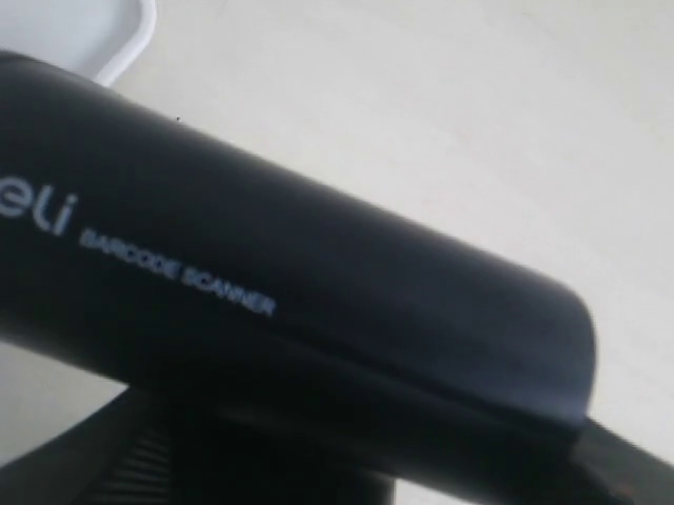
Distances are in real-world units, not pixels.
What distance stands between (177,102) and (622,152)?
0.252m

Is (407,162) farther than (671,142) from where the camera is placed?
No

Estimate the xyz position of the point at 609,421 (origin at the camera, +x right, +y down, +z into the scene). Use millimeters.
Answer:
(134, 93, 257)

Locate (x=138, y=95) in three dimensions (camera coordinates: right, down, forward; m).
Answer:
(-0.092, -0.064, 0.244)

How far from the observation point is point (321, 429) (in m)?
0.072

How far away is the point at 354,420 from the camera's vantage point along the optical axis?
0.231ft

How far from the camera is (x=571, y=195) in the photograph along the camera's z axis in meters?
0.290

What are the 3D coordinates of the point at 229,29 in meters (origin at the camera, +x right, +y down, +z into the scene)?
(-0.054, -0.103, 0.266)

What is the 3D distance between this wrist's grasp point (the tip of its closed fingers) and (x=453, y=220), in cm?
16.3

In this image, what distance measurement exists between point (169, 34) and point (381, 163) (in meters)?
0.123

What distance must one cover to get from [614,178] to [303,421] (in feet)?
0.944

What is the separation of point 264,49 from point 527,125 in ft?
0.497

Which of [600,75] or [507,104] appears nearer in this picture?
[507,104]

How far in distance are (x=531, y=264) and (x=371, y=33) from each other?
0.152 metres

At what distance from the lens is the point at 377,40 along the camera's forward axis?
0.287 meters

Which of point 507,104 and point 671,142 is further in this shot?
point 671,142

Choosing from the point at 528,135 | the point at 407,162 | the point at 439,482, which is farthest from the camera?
the point at 528,135

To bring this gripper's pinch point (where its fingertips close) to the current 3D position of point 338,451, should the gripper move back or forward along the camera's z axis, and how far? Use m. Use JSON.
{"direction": "back", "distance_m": 0.045}

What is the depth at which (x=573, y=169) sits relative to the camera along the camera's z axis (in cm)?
29.5

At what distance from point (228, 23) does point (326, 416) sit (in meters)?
0.243

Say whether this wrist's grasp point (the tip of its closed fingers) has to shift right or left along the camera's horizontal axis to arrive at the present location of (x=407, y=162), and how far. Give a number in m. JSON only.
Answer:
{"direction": "right", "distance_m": 0.036}

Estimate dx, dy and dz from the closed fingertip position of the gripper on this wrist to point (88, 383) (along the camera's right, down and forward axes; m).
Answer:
(-0.098, 0.025, 0.084)

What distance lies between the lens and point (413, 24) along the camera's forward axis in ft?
0.972

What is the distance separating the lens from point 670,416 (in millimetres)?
267

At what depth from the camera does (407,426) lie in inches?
2.78

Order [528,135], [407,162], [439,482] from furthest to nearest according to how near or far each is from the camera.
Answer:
[528,135] > [407,162] > [439,482]

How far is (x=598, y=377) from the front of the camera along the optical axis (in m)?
0.262
